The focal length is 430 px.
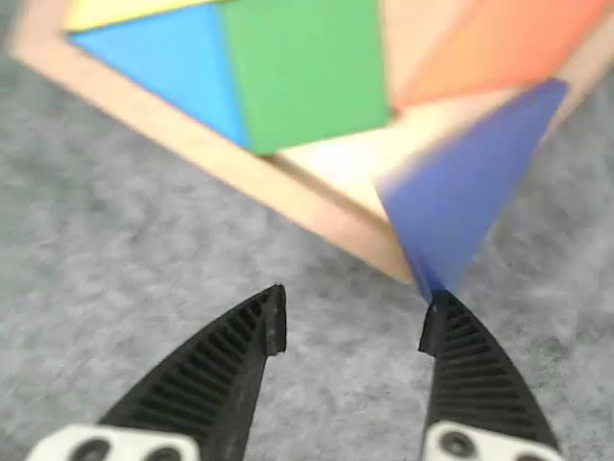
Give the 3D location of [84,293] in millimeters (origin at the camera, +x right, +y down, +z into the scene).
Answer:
(-70, 22, 141)

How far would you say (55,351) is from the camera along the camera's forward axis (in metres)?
0.150

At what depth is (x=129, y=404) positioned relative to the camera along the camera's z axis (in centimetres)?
8.2

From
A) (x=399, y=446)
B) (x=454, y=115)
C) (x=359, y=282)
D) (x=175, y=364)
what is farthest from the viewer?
(x=399, y=446)

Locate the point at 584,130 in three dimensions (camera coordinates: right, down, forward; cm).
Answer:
(7.9, -2.7, 12.2)

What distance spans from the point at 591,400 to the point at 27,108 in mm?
210

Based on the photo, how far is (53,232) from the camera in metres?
0.134

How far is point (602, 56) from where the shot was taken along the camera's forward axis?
0.348 feet

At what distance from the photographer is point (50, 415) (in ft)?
0.527

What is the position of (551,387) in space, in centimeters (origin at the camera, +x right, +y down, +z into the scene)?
(9.0, 5.9, 15.8)

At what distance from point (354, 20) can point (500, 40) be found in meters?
0.036

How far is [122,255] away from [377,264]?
79mm

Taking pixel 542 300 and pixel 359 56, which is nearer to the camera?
pixel 359 56

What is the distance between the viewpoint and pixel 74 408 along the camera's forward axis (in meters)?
0.159

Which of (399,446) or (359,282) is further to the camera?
(399,446)

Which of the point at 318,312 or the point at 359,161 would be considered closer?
the point at 359,161

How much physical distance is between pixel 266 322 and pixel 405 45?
0.080m

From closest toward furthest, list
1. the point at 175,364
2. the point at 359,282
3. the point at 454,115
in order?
1. the point at 175,364
2. the point at 454,115
3. the point at 359,282

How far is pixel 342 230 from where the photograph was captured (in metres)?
0.125

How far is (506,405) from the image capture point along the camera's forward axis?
85 millimetres

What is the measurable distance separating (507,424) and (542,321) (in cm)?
7.9

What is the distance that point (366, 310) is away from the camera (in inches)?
5.70

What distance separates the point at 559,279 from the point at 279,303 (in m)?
0.091
